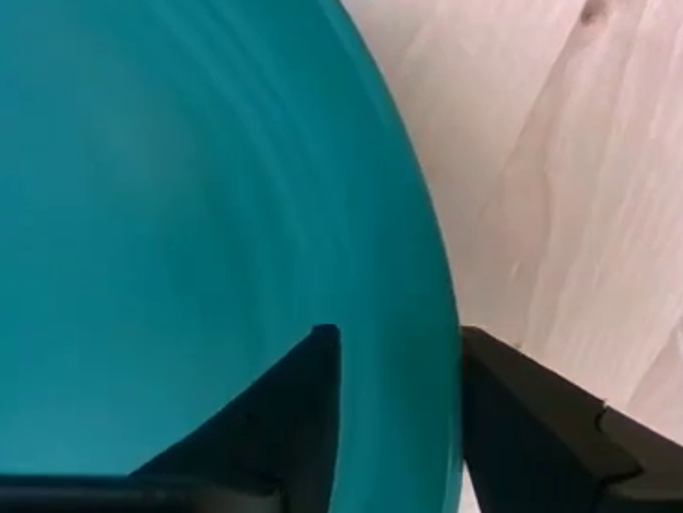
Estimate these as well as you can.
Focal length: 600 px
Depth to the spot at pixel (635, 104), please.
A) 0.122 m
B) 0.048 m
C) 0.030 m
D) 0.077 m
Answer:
A)
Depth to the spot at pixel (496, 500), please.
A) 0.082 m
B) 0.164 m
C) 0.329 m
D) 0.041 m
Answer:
A)
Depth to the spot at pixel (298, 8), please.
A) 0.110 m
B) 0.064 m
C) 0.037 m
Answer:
A)
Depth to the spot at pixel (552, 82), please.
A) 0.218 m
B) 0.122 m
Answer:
B)
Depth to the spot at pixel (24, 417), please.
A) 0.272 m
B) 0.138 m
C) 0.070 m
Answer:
B)
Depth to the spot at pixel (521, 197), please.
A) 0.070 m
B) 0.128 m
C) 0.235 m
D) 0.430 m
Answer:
B)
